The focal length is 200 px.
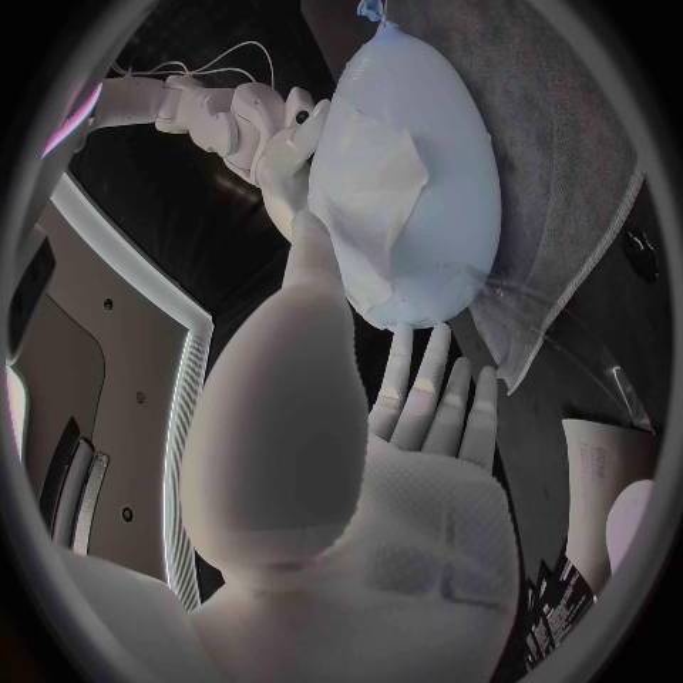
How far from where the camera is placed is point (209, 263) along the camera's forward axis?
1129mm

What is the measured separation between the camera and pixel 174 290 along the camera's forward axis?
42.48 inches

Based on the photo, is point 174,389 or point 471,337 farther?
point 174,389

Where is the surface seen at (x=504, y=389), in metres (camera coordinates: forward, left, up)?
(0.199, -0.208, -0.050)

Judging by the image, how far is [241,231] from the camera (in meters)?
1.063

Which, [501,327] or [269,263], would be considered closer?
[501,327]

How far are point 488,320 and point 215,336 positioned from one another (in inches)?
67.63

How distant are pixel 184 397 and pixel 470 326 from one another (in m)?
1.692

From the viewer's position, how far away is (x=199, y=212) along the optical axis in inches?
33.41

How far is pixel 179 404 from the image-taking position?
1102 mm

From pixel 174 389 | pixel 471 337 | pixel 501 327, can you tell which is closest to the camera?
pixel 501 327

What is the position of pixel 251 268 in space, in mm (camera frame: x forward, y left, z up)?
(1290, 688, 432)

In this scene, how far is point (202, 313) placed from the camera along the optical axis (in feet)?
4.386

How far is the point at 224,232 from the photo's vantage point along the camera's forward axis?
102.2 cm

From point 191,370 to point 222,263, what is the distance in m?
0.702

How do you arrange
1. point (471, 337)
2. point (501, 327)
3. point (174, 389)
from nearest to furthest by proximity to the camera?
1. point (501, 327)
2. point (471, 337)
3. point (174, 389)

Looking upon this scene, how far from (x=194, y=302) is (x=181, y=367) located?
1.387 ft

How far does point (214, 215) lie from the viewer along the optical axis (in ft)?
2.988

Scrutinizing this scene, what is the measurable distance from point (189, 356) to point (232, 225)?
870mm

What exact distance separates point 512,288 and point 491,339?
3.16 inches

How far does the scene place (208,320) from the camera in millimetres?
1394

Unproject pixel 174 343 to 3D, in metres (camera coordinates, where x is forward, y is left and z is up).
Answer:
(1.095, 1.252, -0.012)
